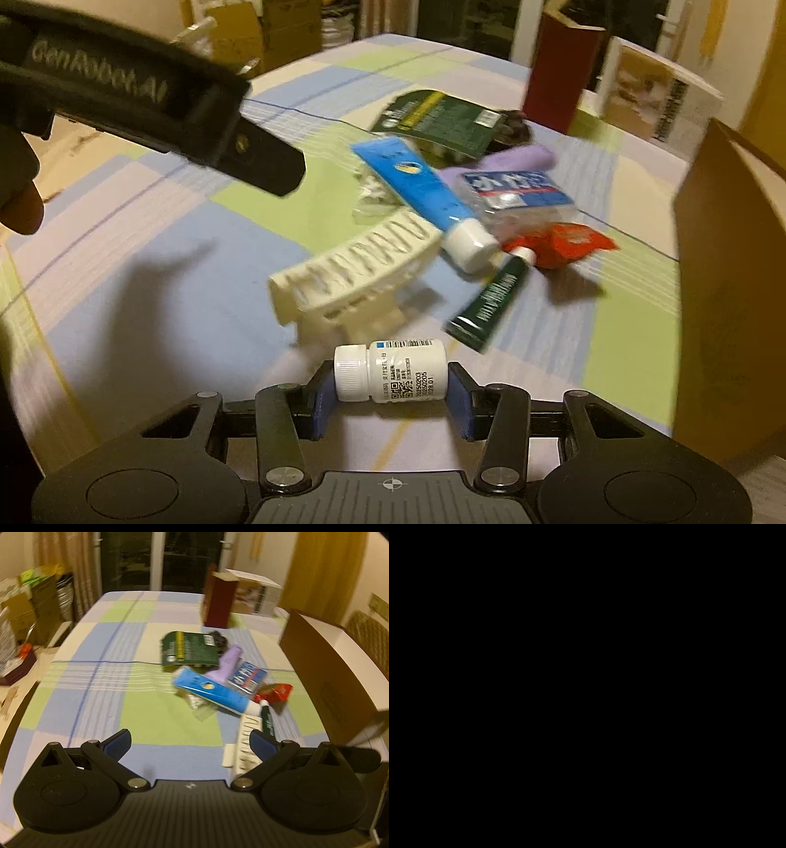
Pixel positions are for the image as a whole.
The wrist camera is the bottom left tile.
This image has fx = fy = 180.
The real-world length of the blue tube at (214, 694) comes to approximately 143 mm.
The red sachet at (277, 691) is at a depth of 279 mm.
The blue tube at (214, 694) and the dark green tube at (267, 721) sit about 98 mm from each other.
